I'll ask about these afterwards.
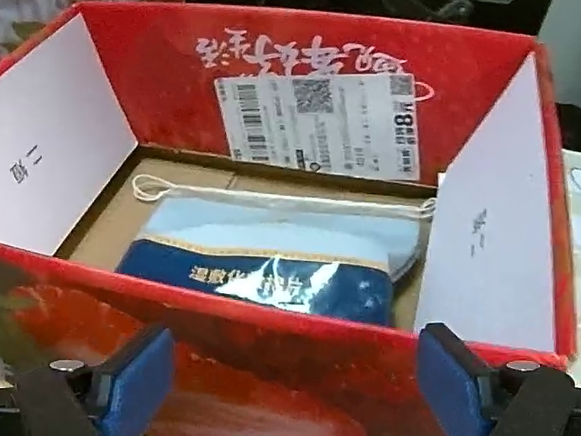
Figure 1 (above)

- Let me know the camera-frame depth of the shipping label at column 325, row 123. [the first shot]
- The camera depth at the shipping label at column 325, row 123 is 40.0 centimetres.
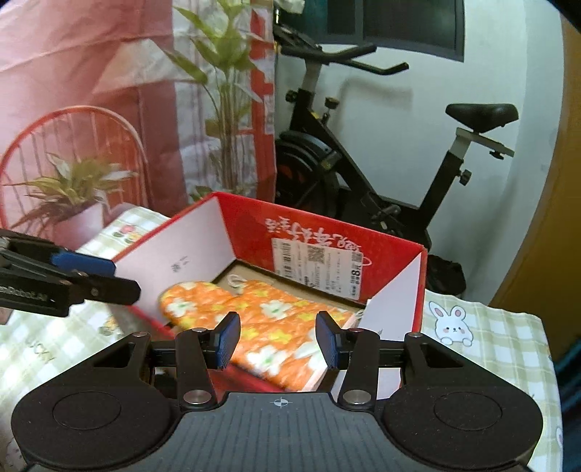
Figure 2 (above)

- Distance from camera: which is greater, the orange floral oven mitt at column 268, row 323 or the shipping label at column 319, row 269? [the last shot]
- Of the orange floral oven mitt at column 268, row 323 and the shipping label at column 319, row 269, the more remote from the camera is the shipping label.
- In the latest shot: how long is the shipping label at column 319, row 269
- The maximum extent of the shipping label at column 319, row 269 is roughly 13.1 centimetres.
